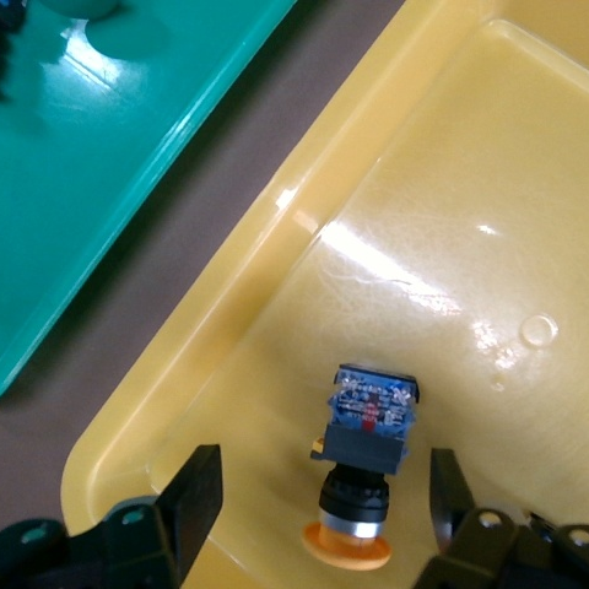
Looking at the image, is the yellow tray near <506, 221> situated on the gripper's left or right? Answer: right
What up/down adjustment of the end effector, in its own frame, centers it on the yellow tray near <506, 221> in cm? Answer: up: 8.7
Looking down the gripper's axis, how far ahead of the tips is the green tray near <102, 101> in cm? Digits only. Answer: 10.1
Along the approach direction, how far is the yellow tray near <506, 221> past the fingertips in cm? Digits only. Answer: 6.5
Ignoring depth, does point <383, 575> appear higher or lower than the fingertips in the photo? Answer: lower
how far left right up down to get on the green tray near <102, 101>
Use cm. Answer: left: 12.3 / up: 15.1
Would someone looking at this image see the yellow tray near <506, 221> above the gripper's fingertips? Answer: yes
